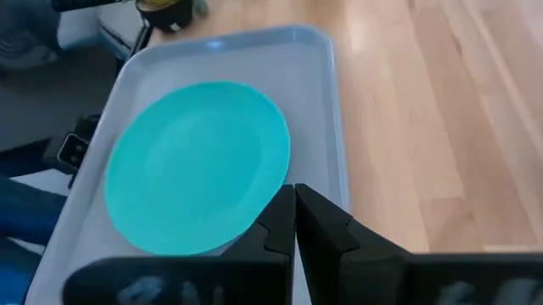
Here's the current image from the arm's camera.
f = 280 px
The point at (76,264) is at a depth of 34.2 centimetres.
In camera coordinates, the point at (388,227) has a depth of 29.3 centimetres.
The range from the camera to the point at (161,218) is 33.9 centimetres.
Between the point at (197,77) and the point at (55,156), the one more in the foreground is the point at (55,156).
